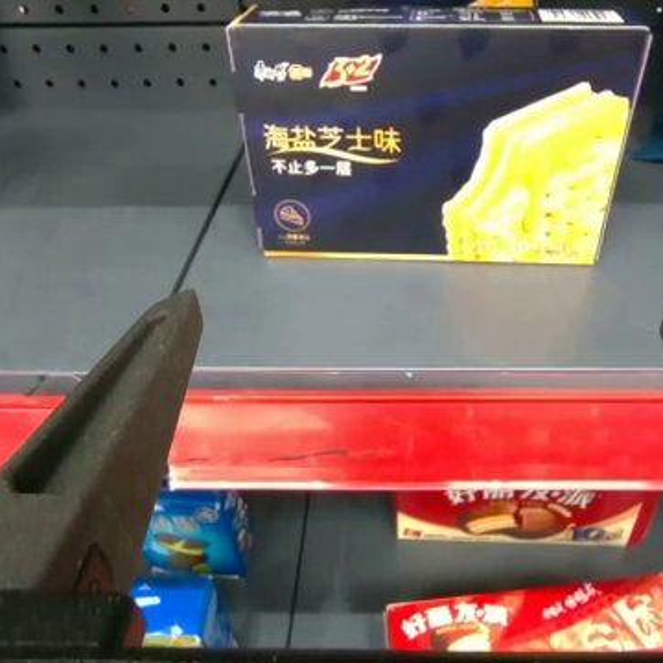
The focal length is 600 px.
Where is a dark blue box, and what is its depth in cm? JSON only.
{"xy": [441, 127], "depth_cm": 28.0}
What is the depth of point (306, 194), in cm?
30.0
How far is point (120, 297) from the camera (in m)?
0.284
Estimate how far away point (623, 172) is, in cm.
39.9
